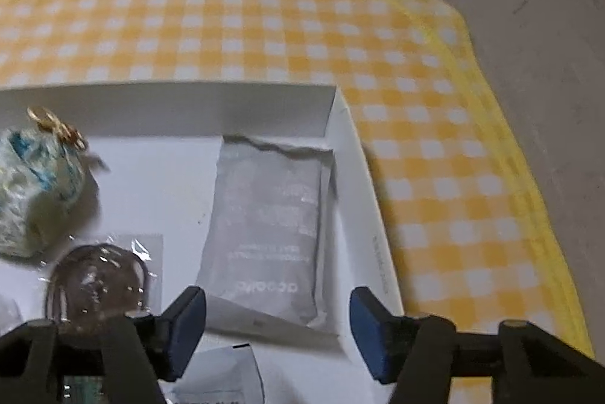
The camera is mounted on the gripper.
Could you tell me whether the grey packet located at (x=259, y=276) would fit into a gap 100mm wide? yes
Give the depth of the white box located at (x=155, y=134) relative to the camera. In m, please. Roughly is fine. 0.32m from the camera.
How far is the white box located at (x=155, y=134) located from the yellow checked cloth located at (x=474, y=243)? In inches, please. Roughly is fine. ~9in
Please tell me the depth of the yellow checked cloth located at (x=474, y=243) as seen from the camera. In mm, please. Estimated at 295mm.
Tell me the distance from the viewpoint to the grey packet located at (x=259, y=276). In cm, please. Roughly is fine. Looks like 23cm.
